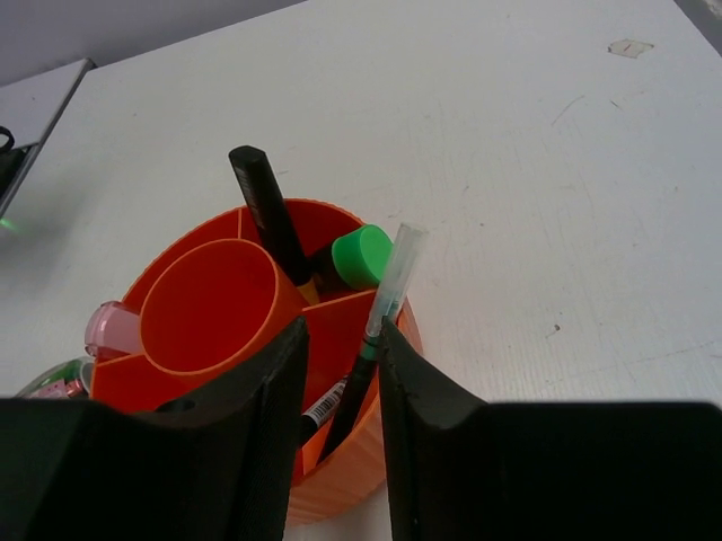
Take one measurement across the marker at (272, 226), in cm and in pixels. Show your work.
Actual size ≈ 1.8 cm
Endpoints: (258, 232), (290, 220)
Apparent size = sqrt((290 - 258)^2 + (232 - 220)^2) = 34 px
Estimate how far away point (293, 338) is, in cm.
12.2
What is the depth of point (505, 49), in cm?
40.4
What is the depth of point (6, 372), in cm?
35.6
